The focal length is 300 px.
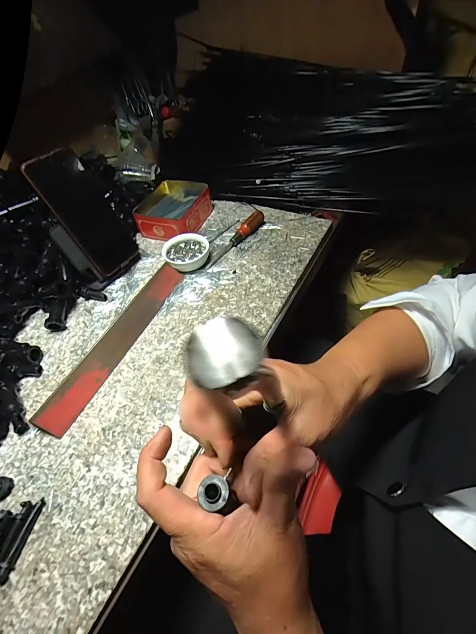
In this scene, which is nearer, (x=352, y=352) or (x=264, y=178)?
(x=352, y=352)

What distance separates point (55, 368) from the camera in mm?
380

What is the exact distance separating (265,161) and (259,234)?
7.37 inches

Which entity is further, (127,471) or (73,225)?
(73,225)

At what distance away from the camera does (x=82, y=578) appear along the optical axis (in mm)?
243

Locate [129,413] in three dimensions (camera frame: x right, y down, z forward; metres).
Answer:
(-0.120, 0.107, 0.331)

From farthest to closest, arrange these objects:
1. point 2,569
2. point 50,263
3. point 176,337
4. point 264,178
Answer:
point 264,178 → point 50,263 → point 176,337 → point 2,569

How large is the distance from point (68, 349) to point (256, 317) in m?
0.253

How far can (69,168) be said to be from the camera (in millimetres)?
413

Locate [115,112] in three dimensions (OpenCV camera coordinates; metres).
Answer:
(-0.281, -0.470, 0.688)

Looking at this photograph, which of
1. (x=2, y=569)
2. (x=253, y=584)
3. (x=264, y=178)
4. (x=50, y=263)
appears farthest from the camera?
(x=264, y=178)

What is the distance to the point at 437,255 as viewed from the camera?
0.817 m

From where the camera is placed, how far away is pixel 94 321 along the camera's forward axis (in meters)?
0.425

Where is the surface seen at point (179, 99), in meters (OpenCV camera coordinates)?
(-0.151, -0.568, 0.781)

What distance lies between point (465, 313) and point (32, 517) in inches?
17.32

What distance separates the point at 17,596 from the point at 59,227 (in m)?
0.393

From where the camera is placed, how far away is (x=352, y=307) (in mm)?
724

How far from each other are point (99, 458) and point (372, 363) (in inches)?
10.88

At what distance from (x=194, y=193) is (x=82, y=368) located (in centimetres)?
39.2

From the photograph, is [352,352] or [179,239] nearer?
[352,352]

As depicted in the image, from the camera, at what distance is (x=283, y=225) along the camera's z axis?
0.530 meters

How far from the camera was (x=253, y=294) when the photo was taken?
42.9 cm

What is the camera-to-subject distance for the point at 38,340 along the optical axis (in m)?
0.412
